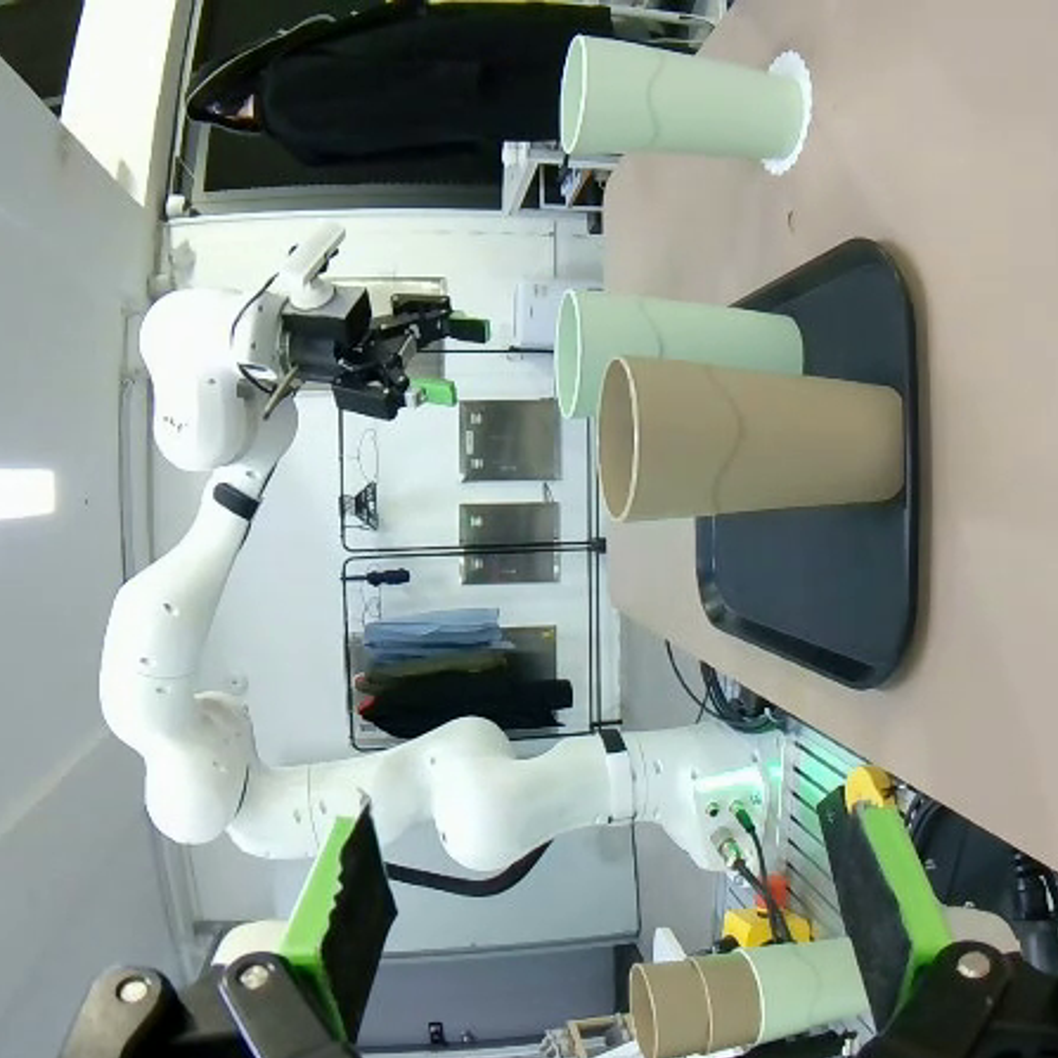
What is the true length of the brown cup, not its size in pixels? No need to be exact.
~7 inches.
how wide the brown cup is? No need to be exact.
~3 inches.
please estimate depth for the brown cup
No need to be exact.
~16 inches.
